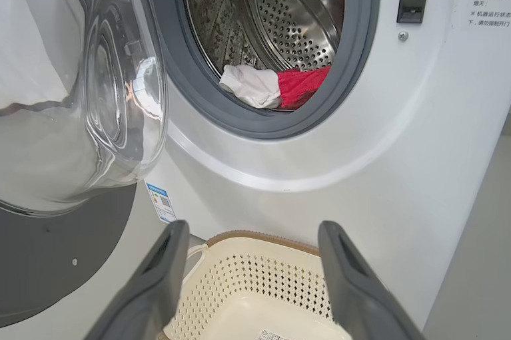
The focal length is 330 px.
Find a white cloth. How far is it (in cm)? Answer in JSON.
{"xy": [250, 83], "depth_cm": 53.4}
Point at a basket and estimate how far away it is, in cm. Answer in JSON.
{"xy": [253, 335], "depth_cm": 57.8}
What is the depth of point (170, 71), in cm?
52.1
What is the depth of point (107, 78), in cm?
32.5
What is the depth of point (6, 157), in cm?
24.3
